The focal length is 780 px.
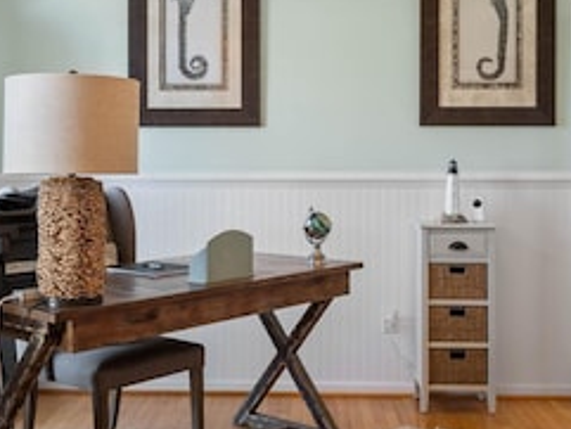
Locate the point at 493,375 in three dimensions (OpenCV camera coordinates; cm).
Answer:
(97, 75, 366)

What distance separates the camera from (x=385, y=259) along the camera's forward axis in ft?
12.8

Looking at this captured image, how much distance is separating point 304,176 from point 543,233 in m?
1.22

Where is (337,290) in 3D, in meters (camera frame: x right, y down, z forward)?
(0.20, 0.29, 2.99)

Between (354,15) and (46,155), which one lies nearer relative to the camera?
(46,155)

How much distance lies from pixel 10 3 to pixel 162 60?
0.83m

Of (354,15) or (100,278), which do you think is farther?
(354,15)

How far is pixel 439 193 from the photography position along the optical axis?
3880 millimetres

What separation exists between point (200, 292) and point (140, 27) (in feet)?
6.37

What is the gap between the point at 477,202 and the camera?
369 centimetres

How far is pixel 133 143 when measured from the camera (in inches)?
82.3

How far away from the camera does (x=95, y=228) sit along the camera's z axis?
2.15 meters

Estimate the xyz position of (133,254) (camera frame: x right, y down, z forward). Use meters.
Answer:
(-0.65, 0.17, 3.31)

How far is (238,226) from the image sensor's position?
12.8 feet

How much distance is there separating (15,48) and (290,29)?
1391 mm

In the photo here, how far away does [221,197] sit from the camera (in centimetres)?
389

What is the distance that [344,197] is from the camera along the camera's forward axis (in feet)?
12.8

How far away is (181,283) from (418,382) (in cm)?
166

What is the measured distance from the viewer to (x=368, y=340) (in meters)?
3.90

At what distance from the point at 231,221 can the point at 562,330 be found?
1.73 m

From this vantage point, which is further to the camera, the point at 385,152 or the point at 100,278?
the point at 385,152
